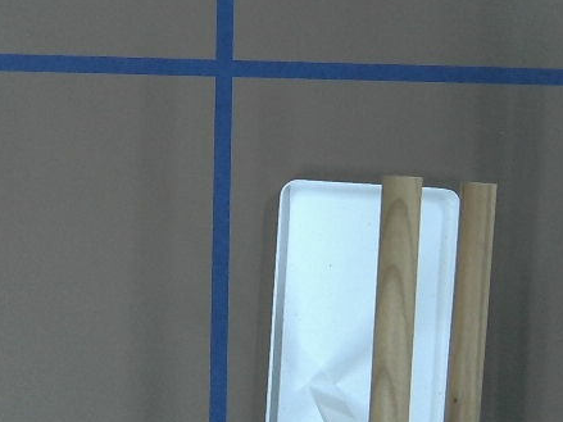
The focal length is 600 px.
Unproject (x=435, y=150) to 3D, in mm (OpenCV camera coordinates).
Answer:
(92, -36, 361)

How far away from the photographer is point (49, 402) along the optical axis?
348mm

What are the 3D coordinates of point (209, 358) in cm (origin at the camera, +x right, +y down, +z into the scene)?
(-4.3, 8.7, 35.5)

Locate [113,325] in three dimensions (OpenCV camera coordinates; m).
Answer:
(-0.099, 0.067, 0.350)

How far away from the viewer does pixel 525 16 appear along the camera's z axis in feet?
1.188

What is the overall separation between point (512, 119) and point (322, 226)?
0.432 ft

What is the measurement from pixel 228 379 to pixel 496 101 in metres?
0.231

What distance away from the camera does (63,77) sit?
13.50 inches

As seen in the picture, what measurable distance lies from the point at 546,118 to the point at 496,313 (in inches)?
4.79

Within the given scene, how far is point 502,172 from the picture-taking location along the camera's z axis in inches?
14.34

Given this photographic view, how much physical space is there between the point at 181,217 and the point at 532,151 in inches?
8.46

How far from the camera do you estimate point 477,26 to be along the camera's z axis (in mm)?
360

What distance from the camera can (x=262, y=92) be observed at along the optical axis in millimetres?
352

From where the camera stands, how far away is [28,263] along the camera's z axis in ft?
1.132

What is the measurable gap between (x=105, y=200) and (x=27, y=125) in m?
0.063

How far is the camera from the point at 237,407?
35.7 centimetres

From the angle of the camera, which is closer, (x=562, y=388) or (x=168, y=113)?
(x=168, y=113)

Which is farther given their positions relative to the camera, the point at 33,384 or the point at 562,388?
the point at 562,388

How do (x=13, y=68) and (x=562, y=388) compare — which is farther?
(x=562, y=388)

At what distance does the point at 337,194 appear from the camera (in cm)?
35.6

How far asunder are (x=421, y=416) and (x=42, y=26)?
0.321 m
